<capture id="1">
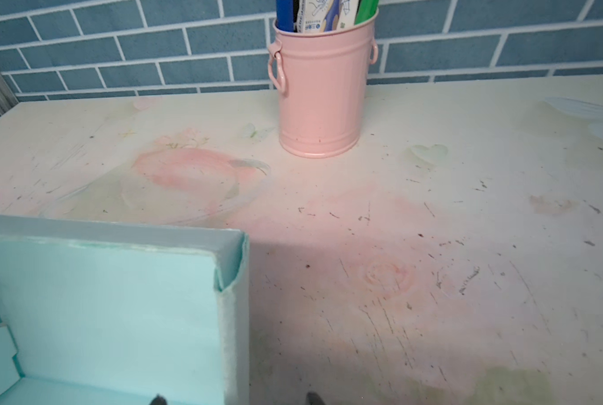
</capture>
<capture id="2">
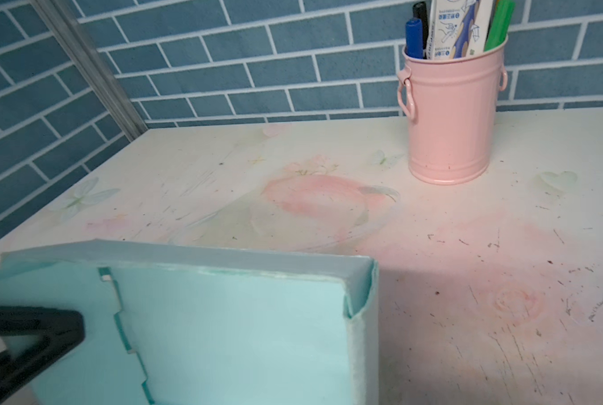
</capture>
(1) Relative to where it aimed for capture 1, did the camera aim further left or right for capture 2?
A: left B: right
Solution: A
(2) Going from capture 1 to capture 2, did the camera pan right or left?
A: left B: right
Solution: A
